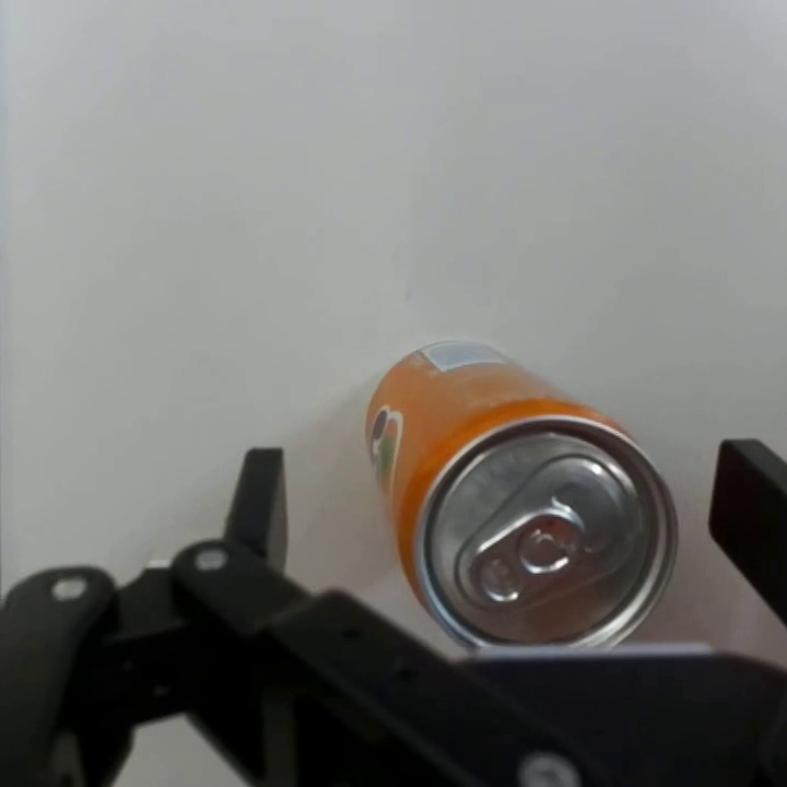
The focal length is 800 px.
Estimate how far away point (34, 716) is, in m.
0.086
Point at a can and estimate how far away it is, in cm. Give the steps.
Pixel: (524, 490)
Endpoints: (395, 531), (646, 458)
Apparent size = √((646 − 395)² + (531 − 458)²) = 261 px
True size ≈ 5.1 cm
Distance from the camera = focal length × true size ÷ apparent size = 800 × 5.1 ÷ 261 = 15.6 cm
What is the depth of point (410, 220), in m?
0.247
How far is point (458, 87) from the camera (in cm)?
24.1
